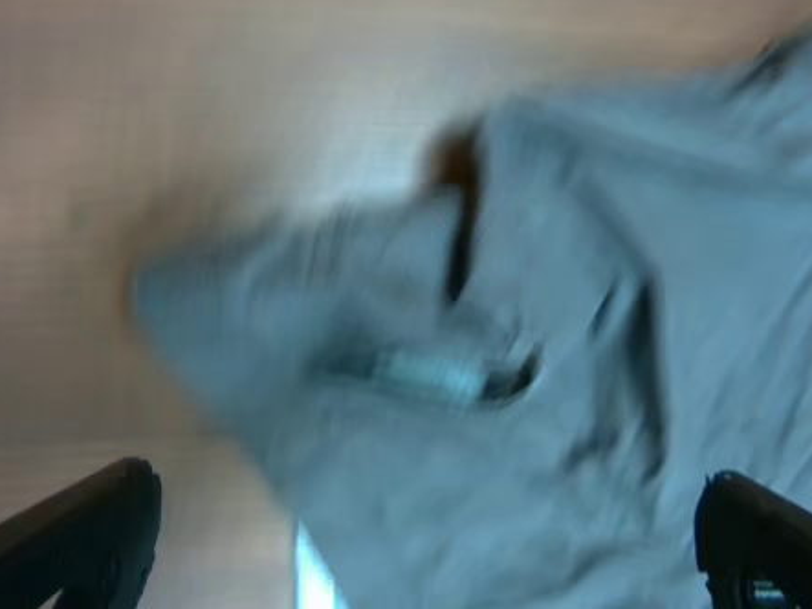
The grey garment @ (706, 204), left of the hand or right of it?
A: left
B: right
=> B
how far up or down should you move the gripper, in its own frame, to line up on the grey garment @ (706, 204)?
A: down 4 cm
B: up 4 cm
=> A
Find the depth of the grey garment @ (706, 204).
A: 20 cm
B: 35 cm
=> B
